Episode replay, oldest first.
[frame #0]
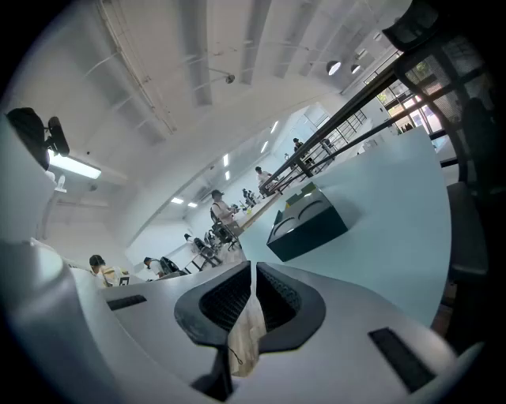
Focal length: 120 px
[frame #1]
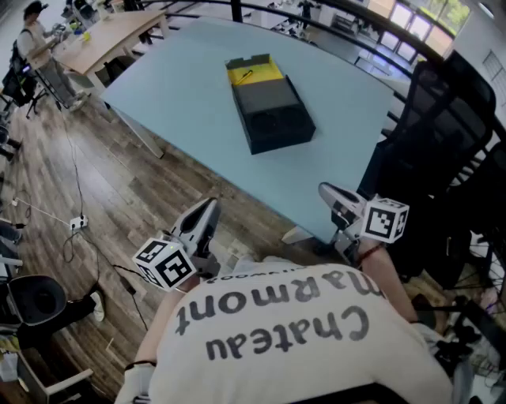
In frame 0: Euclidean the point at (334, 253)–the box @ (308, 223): 0.09 metres
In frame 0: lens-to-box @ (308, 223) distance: 0.27 metres
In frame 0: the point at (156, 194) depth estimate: 2.22 metres
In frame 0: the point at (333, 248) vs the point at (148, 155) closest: The point at (333, 248)
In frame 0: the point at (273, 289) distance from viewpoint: 0.08 metres
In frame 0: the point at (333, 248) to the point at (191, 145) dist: 3.09 metres
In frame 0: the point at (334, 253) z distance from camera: 0.22 metres
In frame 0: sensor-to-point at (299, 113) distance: 4.31 metres
